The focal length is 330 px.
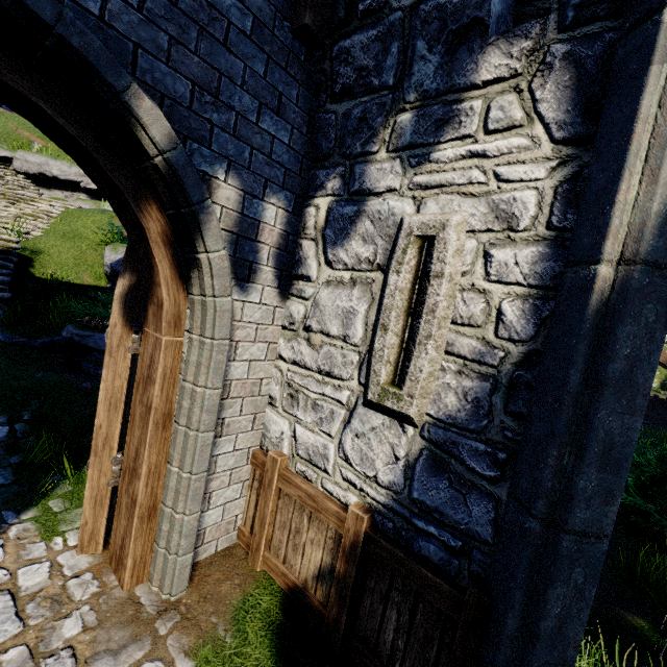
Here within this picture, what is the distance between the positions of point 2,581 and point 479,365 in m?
4.06

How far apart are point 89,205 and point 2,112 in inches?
419

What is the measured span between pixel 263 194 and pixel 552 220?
2.24m

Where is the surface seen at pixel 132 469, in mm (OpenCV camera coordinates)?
(-1693, 1148, 2814)

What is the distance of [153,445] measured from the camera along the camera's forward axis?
8.93 ft

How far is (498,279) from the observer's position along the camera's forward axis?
2.15m

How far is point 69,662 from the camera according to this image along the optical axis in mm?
2227

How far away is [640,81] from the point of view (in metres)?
1.61

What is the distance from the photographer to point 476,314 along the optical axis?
2.22 m

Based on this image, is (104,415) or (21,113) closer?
(21,113)

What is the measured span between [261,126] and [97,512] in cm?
368

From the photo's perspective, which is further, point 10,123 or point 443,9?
point 10,123

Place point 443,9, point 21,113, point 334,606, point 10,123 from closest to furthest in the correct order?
point 21,113
point 443,9
point 334,606
point 10,123

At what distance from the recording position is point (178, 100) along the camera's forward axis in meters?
2.31

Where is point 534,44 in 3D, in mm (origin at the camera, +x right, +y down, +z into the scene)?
(1231, -1775, 2047)

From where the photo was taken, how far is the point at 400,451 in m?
2.51

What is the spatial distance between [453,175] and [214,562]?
13.2 ft

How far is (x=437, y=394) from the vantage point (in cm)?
236

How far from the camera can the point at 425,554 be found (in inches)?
91.9

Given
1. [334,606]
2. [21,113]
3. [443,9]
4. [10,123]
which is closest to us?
[21,113]

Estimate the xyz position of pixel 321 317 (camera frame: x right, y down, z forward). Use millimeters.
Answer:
(-111, -150, 3098)

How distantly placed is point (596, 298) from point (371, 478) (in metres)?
1.94

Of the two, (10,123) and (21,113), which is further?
(10,123)
